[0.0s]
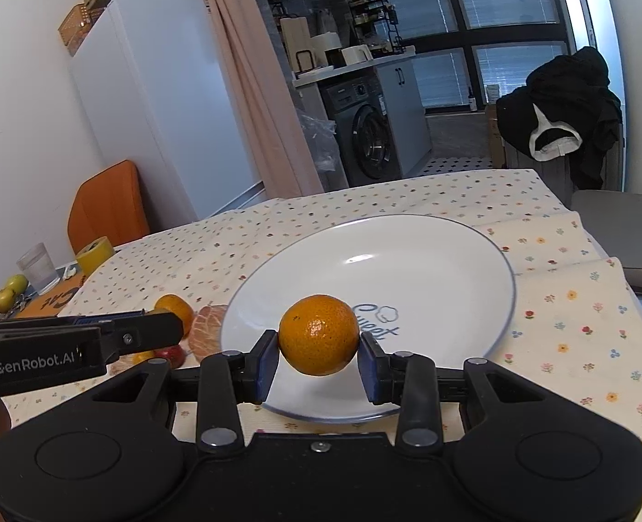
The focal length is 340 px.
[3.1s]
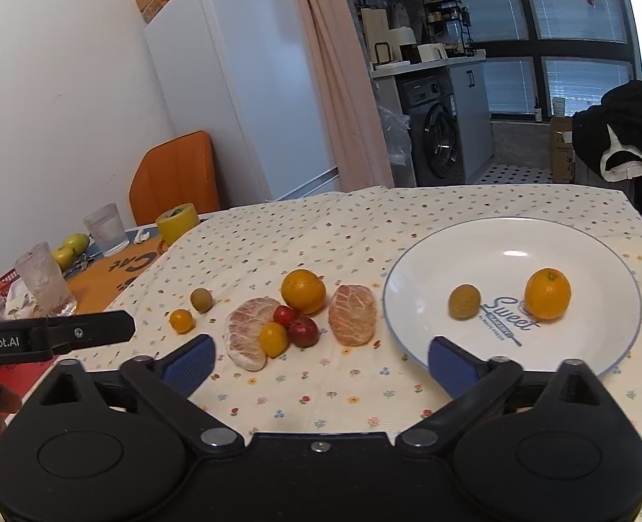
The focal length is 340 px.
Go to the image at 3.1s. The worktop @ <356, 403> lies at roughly 22cm from the camera.
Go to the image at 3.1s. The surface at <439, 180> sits 182cm from the camera.
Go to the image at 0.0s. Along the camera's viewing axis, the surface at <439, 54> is 220cm out.
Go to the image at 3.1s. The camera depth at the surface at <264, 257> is 44cm.
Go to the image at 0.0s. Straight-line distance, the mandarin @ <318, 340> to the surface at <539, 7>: 273cm.
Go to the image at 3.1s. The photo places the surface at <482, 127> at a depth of 219cm.
